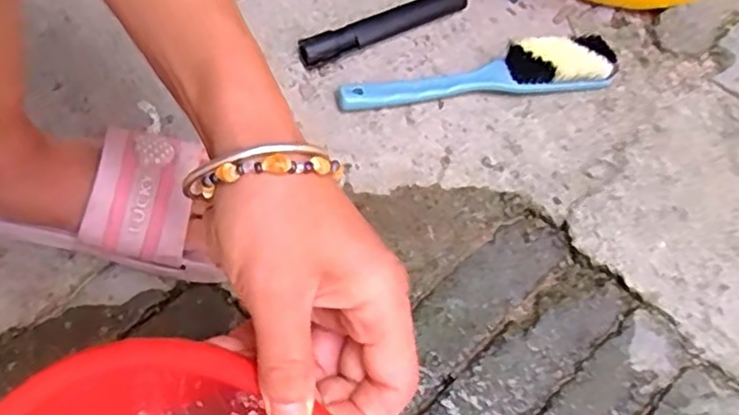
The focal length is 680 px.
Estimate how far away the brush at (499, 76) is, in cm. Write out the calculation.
Edges: (339, 87), (617, 63)
True span parallel to the image plane ≈ 22.9 cm
Span in the image = sqrt((617 - 339)^2 + (87 - 63)^2) = 279 px
Depth = focal length * true span / span in the image = 680 * 22.9 / 279 = 55.8 cm
